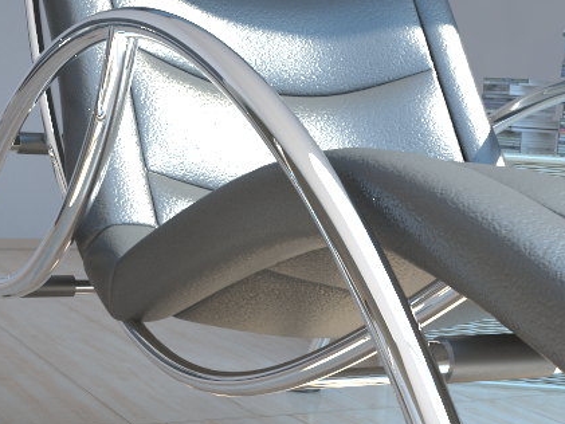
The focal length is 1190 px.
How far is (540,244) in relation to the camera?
2.44ft

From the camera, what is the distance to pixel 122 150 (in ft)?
4.96

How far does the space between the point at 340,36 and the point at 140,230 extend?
1.86 feet

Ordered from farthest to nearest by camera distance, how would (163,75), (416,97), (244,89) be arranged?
(416,97), (163,75), (244,89)

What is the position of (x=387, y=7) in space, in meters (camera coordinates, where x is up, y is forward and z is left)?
(0.33, 1.89, -0.17)

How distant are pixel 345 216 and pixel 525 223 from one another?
0.13m

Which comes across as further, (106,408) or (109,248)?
(106,408)

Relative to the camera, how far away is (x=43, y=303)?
3.26 metres

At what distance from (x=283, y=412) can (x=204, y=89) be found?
0.82 m

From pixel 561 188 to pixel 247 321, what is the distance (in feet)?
1.99

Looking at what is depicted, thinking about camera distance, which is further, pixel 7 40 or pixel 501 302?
pixel 7 40

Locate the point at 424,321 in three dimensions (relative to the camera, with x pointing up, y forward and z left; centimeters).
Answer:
(-8, 86, -10)

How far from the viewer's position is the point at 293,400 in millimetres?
2361

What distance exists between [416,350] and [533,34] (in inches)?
136

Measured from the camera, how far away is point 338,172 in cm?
91

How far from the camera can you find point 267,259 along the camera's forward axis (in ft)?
3.61

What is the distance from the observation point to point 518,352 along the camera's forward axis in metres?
0.79

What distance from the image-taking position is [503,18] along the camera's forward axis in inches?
165

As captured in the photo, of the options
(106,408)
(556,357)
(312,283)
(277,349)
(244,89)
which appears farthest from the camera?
(277,349)

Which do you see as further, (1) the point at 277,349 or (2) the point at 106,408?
(1) the point at 277,349

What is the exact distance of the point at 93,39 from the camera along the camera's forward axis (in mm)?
1306

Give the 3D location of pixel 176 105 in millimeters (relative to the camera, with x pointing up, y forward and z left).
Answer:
(144, 1608, 143)

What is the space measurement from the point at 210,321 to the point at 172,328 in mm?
1630
